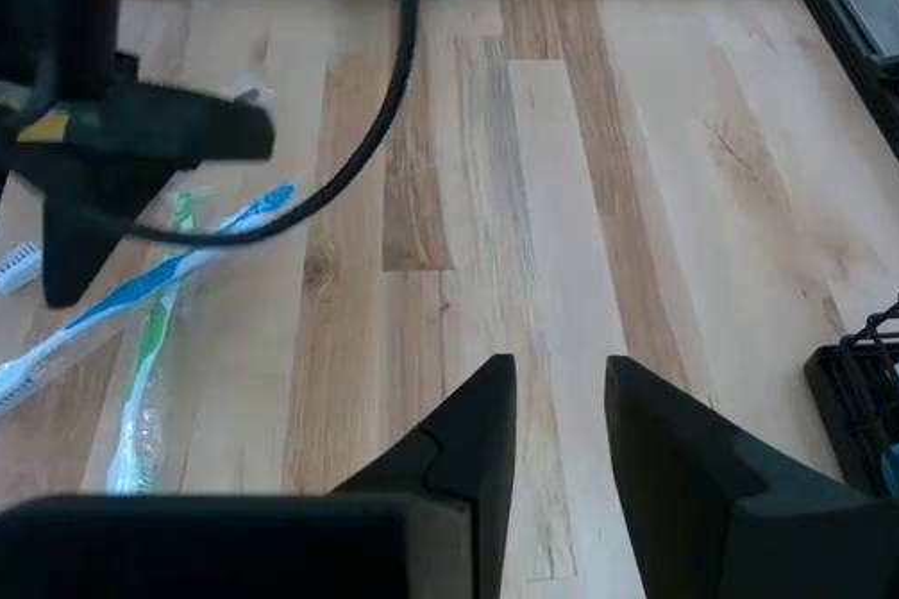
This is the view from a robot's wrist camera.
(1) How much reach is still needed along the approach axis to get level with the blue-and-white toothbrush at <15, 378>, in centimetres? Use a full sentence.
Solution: Moving straight along its axis, the tool tip reaches the level of the blue-and-white toothbrush at <15, 378> after 13.1 cm.
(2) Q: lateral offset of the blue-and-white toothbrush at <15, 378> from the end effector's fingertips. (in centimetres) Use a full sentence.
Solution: Measured left/right from the fingertips, the blue-and-white toothbrush at <15, 378> sits 23.2 cm to the left.
